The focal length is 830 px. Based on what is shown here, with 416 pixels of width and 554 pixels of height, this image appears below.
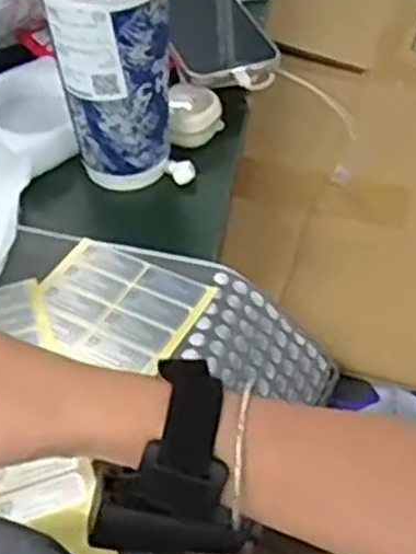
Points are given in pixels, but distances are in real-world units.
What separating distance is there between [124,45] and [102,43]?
0.01 meters

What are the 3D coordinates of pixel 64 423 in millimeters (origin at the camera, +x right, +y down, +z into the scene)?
(-58, 58, 334)

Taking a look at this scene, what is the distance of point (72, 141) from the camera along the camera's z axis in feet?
1.98

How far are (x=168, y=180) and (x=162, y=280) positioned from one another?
0.10m

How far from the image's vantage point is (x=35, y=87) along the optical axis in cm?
66.3

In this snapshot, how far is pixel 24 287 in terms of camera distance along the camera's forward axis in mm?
536

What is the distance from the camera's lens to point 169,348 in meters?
0.50

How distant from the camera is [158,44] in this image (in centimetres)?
52.6

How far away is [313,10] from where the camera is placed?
3.747ft

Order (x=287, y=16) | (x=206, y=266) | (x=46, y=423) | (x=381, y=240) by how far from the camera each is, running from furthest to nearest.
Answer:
(x=287, y=16) → (x=381, y=240) → (x=206, y=266) → (x=46, y=423)

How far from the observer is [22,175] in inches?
20.88

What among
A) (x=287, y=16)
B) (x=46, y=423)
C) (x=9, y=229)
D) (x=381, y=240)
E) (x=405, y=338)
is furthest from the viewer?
(x=287, y=16)

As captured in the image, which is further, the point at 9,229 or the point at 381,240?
the point at 381,240

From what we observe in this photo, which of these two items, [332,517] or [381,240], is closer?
[332,517]

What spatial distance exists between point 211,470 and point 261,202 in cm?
44.2

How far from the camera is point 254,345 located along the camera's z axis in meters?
0.53

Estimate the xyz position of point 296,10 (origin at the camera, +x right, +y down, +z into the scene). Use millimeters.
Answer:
(125, -379, 1156)

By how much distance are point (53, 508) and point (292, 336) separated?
0.674 ft

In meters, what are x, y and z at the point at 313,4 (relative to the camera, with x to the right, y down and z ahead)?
(0.148, -0.381, 1.139)

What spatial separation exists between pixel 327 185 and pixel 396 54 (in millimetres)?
239

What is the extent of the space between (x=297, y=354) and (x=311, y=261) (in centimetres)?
14.3

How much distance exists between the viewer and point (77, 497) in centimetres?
42.9

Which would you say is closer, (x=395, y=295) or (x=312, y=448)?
(x=312, y=448)
